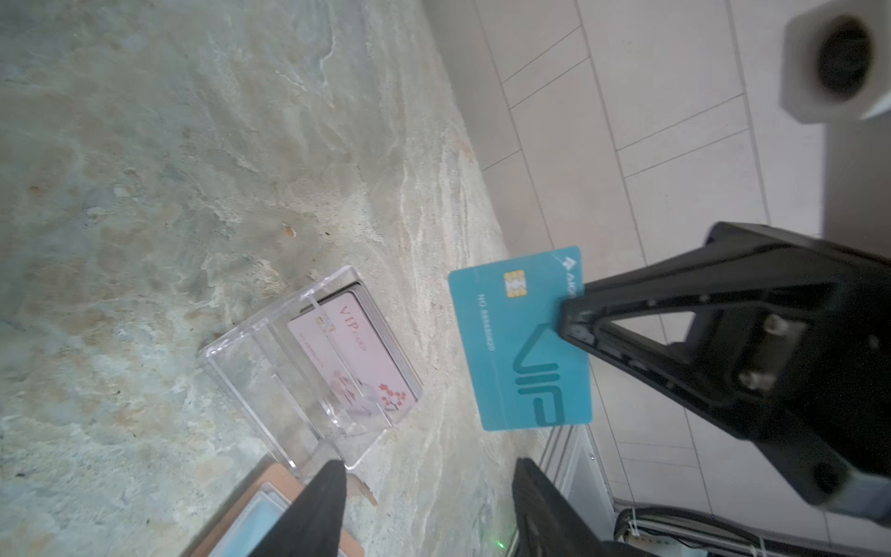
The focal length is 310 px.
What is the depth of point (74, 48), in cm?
16.2
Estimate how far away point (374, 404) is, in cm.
21.6
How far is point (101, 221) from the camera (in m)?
0.159
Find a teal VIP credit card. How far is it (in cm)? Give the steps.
Pixel: (530, 376)
Edge pixels: (513, 259), (532, 427)
Span in the image = √((532 − 513)² + (427 − 259)²) = 169 px
Real span ≈ 9.7 cm
Depth = focal length × real span ÷ span in the image = 310 × 9.7 ÷ 169 = 17.8 cm
